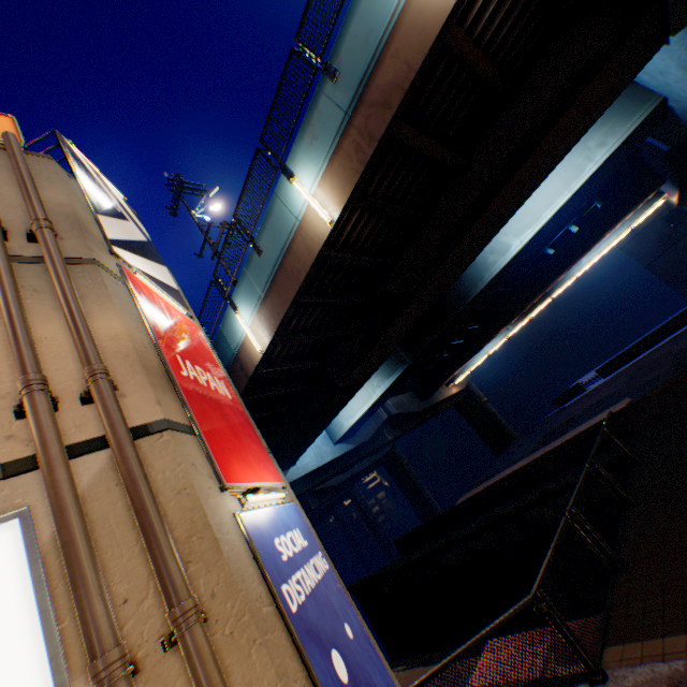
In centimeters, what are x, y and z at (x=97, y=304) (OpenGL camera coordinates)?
(-342, 54, -477)

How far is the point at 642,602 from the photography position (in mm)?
5312

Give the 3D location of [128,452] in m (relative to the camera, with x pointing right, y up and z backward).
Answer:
(-2.12, -1.07, -3.38)

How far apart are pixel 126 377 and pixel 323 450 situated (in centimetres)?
1923

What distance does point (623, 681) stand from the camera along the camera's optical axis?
432 cm

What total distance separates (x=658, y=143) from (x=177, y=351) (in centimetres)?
2033

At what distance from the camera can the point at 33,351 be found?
359cm

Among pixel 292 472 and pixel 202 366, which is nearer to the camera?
pixel 202 366

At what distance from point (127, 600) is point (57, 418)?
1.78 metres

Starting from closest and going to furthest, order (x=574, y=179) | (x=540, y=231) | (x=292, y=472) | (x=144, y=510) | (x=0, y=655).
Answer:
(x=0, y=655), (x=144, y=510), (x=574, y=179), (x=540, y=231), (x=292, y=472)

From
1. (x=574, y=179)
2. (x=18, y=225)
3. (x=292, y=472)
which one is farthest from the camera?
(x=292, y=472)

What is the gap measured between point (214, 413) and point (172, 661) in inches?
126

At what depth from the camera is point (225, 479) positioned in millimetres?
4484

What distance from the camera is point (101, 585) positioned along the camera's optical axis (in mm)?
2676

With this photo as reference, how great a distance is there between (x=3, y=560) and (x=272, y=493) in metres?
3.75

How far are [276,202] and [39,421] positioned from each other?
330 inches

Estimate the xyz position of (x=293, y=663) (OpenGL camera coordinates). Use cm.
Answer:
(-50, -320, -344)

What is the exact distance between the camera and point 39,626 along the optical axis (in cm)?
246

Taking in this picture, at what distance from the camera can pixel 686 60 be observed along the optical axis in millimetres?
8180

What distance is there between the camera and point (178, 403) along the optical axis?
4.79m

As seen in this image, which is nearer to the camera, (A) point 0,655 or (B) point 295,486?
(A) point 0,655

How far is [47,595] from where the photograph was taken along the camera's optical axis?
2586 mm

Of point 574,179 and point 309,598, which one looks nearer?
point 309,598
